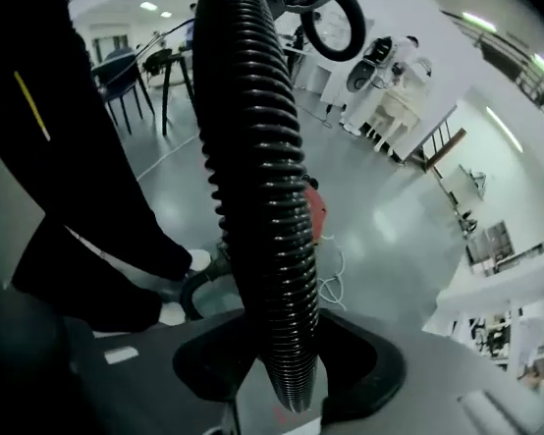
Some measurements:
Question: What is the distance between the camera and the spot at pixel x=373, y=106 in centimetres? No need to be exact. Answer in a sentence.
Answer: From the viewpoint of this photo, the spot at pixel x=373, y=106 is 152cm away.

Question: please estimate depth for the spot at pixel x=172, y=174
Measure in centimetres. No need to be exact. Answer in a sentence.
Answer: The camera is separated from the spot at pixel x=172, y=174 by 92cm.

Question: If you measured from the camera, would the spot at pixel x=163, y=223 or the spot at pixel x=189, y=126 be closer? Answer in a sentence.
Answer: Comparing the spot at pixel x=163, y=223 with the spot at pixel x=189, y=126, the nearer to the camera is the spot at pixel x=163, y=223.

Question: What is the depth value of the spot at pixel x=337, y=112 in centimetres? No need to be exact. Answer in a sentence.
Answer: Seen from the camera, the spot at pixel x=337, y=112 lies at a depth of 228cm.

Question: How far apart are the spot at pixel x=373, y=106 and the spot at pixel x=189, y=126 in real space, point to point in centimetres? No need to be exact. Answer in a sentence.
Answer: distance from the spot at pixel x=373, y=106 to the spot at pixel x=189, y=126 is roughly 222cm

Question: From where this photo was taken, how far away is the spot at pixel x=332, y=212 in centimetres? No need to be exact. Answer in a sentence.
Answer: The z-distance from the camera to the spot at pixel x=332, y=212 is 99cm.

Question: Give me the depth of the spot at pixel x=202, y=257. Measure in centimetres. No need to be exact. Answer in a sentence.
Answer: The camera sees the spot at pixel x=202, y=257 at a depth of 64cm.

